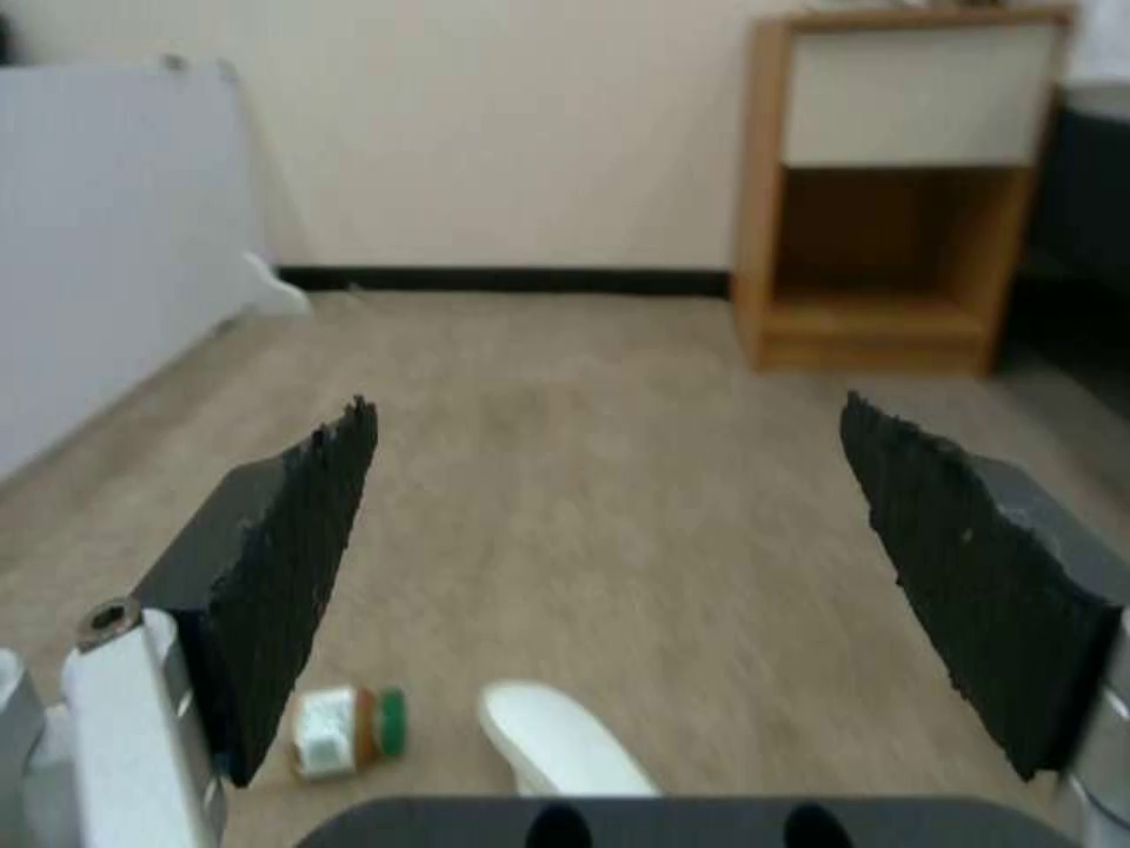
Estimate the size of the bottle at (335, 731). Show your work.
Actual size: about 9.4 cm
Edge pixels: (293, 738), (406, 722)
Apparent size = sqrt((406 - 293)^2 + (738 - 722)^2) = 114 px
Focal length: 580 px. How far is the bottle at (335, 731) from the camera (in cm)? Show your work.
Depth = focal length * actual size / apparent size = 580 * 9.4 / 114 = 47.8 cm
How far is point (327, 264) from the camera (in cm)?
140.8
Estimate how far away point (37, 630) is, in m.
0.64
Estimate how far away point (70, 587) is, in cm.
68.7
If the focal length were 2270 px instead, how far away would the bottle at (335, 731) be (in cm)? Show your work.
Depth = focal length * actual size / apparent size = 2270 * 9.4 / 114 = 187.2 cm
